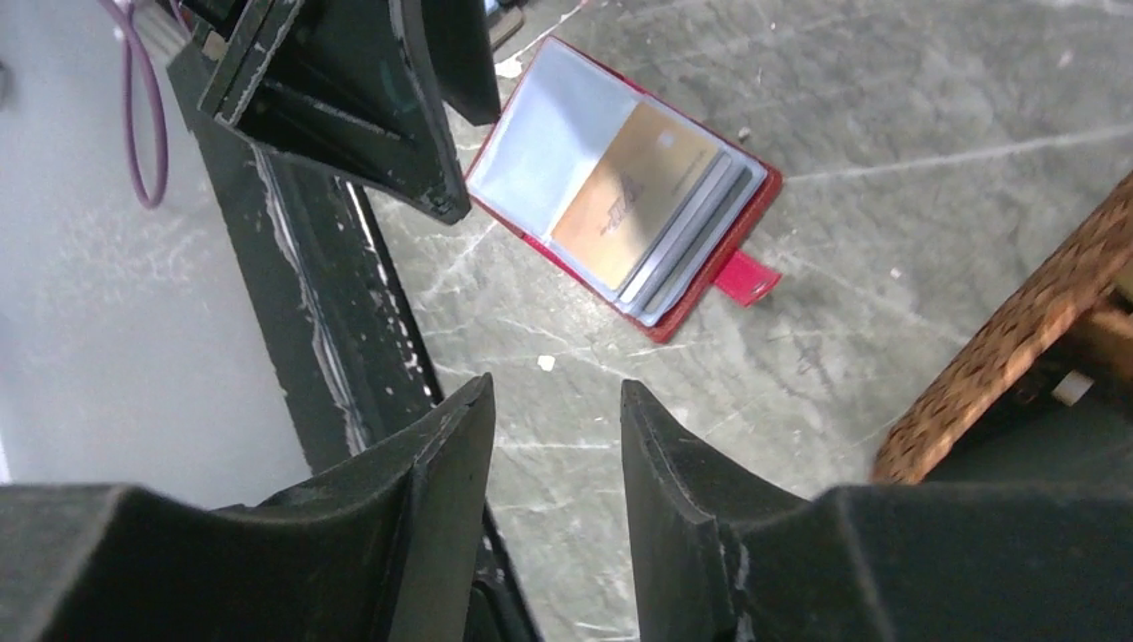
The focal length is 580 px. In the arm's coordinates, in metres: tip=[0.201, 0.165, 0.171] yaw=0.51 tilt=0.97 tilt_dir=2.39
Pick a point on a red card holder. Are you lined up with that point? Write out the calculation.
Red card holder: at (734, 270)
Where the gripper would land if it went straight down: (695, 366)
Error right in the picture: about 0.020 m
Error up in the picture: about 0.048 m
Picture right, in the arm's axes = (cos(yaw), sin(yaw)) = (cos(0.51), sin(0.51)) = (0.873, 0.488)
Picture up, in the arm's axes = (-sin(yaw), cos(yaw)) = (-0.488, 0.873)
Move = error right * picture right + error up * picture up = 0.020 * (0.873, 0.488) + 0.048 * (-0.488, 0.873) = (-0.006, 0.052) m
Target = tip + move = (0.201, 0.165) + (-0.006, 0.052) = (0.195, 0.217) m
Distance to move = sqrt((-0.006)^2 + 0.052^2) = 0.052 m
Lined up (within 0.02 m)? 0.052 >= 0.02, so no
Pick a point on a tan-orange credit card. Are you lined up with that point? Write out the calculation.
Tan-orange credit card: at (655, 161)
Where the gripper would land if it went straight down: (695, 366)
Error right in the picture: about -0.016 m
Error up in the picture: about 0.103 m
Picture right, in the arm's axes = (cos(yaw), sin(yaw)) = (cos(0.51), sin(0.51)) = (0.873, 0.488)
Picture up, in the arm's axes = (-sin(yaw), cos(yaw)) = (-0.488, 0.873)
Move = error right * picture right + error up * picture up = -0.016 * (0.873, 0.488) + 0.103 * (-0.488, 0.873) = (-0.064, 0.082) m
Target = tip + move = (0.201, 0.165) + (-0.064, 0.082) = (0.137, 0.247) m
Distance to move = sqrt((-0.064)^2 + 0.082^2) = 0.104 m
Lined up (within 0.02 m)? 0.104 >= 0.02, so no
